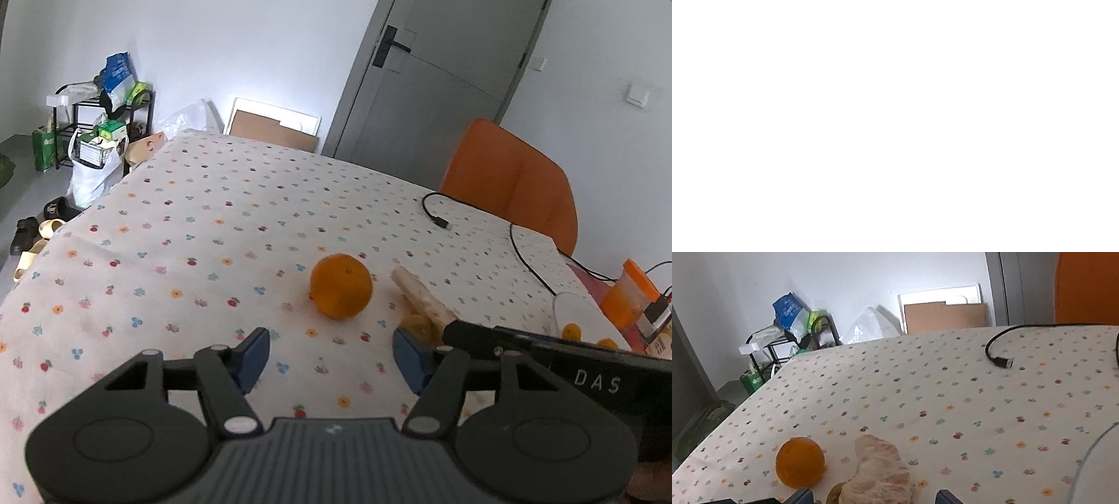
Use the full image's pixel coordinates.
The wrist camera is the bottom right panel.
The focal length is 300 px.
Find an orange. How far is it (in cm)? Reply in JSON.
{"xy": [800, 463], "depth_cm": 22.8}
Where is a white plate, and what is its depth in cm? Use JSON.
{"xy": [1112, 463], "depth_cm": 13.5}
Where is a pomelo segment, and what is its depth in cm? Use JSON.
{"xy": [877, 485], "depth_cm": 19.1}
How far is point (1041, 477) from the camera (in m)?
0.181
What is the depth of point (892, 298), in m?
1.625
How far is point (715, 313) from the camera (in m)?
2.164
